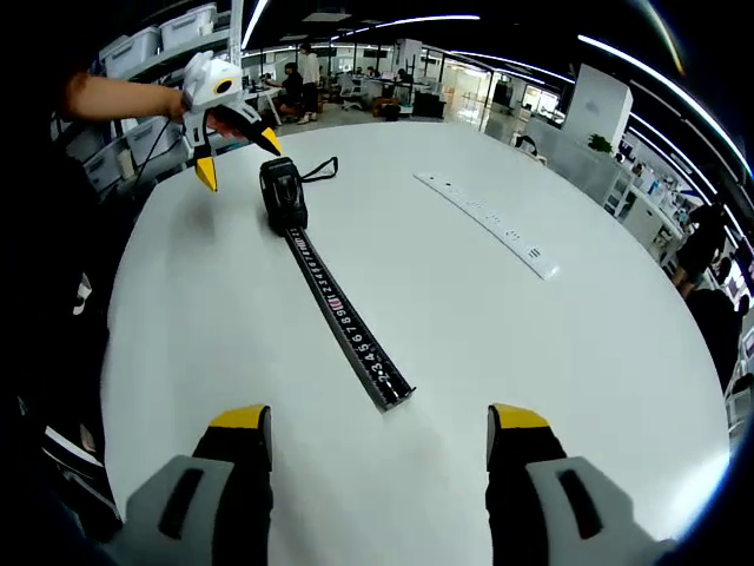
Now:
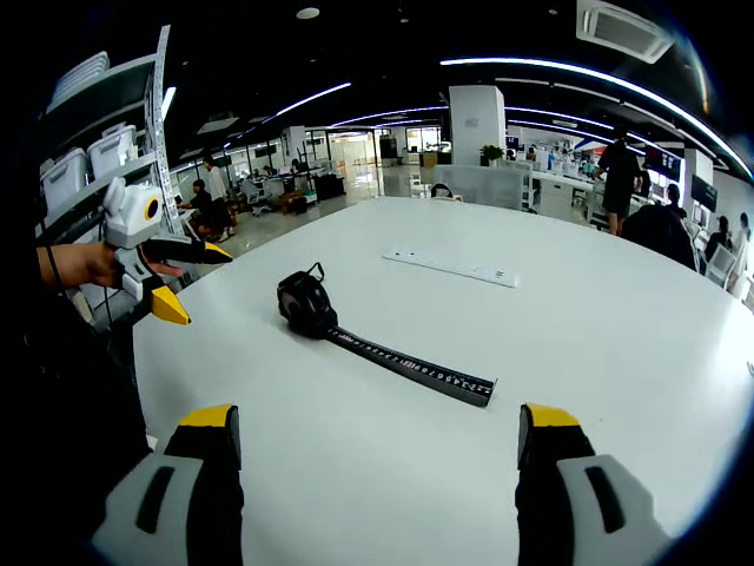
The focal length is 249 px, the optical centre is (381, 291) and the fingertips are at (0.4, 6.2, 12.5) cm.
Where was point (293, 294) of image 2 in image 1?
[265, 178]
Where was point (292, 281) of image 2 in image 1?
[270, 164]
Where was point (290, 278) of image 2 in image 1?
[271, 162]
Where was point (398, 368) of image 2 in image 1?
[323, 302]
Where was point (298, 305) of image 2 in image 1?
[266, 191]
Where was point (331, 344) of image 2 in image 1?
[286, 245]
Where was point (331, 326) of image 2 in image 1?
[297, 226]
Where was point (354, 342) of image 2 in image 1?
[304, 251]
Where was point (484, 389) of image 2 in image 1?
[394, 389]
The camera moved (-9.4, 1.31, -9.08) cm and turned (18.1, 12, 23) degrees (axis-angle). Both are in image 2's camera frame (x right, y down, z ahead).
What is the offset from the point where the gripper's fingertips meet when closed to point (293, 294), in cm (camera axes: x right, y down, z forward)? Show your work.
Same point in image 1: (265, 178)
Lens distortion: too large to triangulate
Depth: about 32.5 cm
Right of the camera: about -11.9 cm
Down from the camera: about 0.4 cm
Offset = (right, down, depth) - fingertips = (-11.9, 0.4, 32.5) - (0.4, 6.2, 12.5) = (-12.3, -5.8, 20.0) cm
Between the fingers? no
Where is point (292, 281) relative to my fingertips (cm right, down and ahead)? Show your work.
Same point in image 1: (270, 164)
Lens distortion: too large to triangulate
Depth: about 32.8 cm
Right of the camera: about -12.2 cm
Down from the camera: about -1.4 cm
Offset = (right, down, depth) - fingertips = (-12.2, -1.4, 32.8) - (0.4, 6.2, 12.5) = (-12.6, -7.6, 20.3) cm
Between the fingers? no
